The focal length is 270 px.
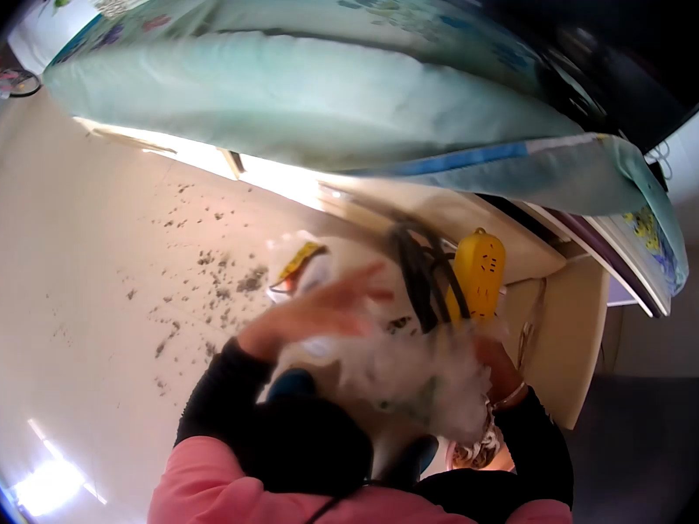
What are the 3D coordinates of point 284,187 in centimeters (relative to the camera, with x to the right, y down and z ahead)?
(-13.6, -15.5, 53.1)

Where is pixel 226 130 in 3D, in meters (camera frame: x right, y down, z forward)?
(-0.146, -0.157, 0.267)

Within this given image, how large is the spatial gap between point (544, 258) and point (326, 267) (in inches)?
14.58

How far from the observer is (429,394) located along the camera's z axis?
0.242m

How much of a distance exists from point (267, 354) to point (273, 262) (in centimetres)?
18.0

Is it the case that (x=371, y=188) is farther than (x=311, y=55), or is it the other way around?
(x=371, y=188)

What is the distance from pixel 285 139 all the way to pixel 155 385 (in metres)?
0.631

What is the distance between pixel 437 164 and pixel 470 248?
11.7 cm

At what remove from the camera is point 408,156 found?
24.6cm

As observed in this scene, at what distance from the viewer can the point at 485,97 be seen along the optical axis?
0.167 m

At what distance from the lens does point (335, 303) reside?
0.280 metres

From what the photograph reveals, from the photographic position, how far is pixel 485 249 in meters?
0.281

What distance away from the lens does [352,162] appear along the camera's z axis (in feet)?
0.860

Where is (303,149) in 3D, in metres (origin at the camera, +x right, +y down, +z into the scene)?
(-0.047, -0.116, 0.257)

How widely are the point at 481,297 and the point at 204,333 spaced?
1.810 ft

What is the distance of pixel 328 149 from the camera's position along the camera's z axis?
0.256m

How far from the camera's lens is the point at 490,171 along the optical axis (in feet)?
0.648

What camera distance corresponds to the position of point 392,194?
0.385m

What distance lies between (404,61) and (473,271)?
0.730 feet
